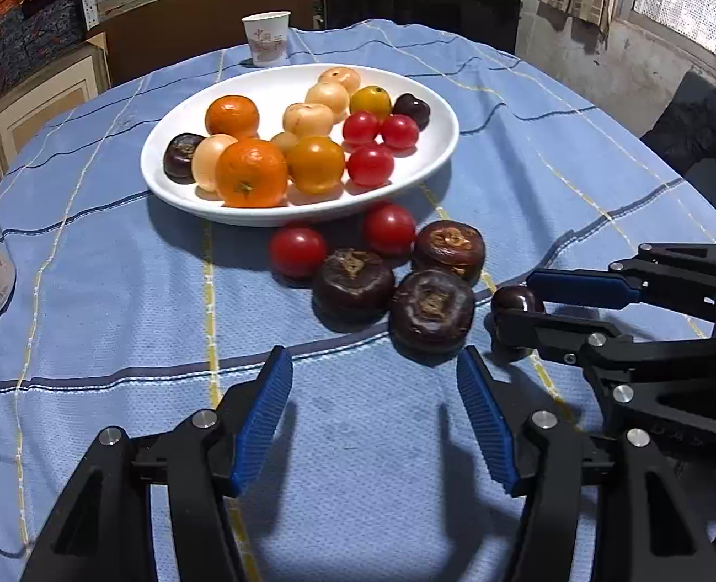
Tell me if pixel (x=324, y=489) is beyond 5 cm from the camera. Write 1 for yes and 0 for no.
1
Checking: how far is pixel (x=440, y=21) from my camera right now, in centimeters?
It's roughly 118.3 cm from the lens.
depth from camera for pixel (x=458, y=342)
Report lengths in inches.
Around 5.8 in.
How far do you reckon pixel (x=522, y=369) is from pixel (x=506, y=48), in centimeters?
Close to 182.0 cm.
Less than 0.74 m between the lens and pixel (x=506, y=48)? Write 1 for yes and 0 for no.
0
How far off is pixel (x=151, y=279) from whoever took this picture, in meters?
I'd estimate 0.186 m.
